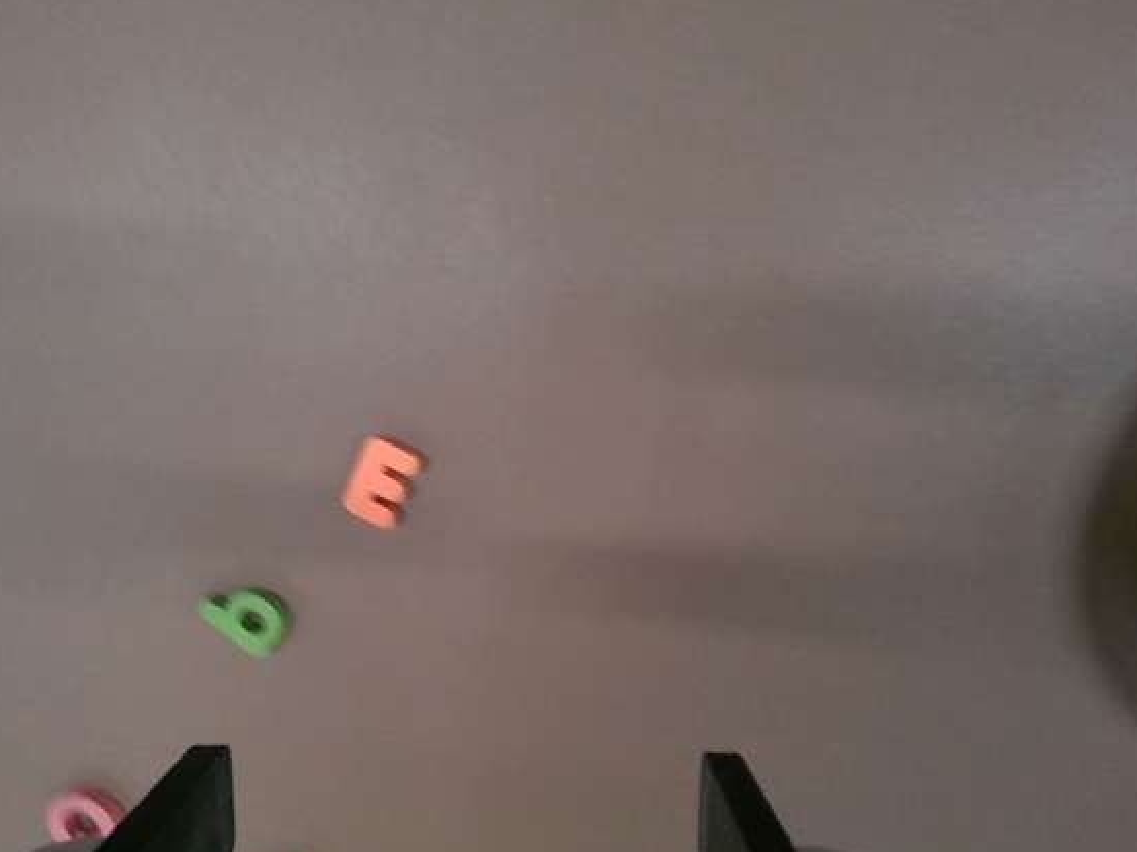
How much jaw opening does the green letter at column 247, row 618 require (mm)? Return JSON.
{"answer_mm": 31}
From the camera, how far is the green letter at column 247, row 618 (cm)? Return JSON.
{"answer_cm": 32.5}
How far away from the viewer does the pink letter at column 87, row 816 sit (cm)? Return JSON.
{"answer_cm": 36.3}
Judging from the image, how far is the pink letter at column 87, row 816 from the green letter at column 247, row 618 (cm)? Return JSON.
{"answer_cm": 13.6}
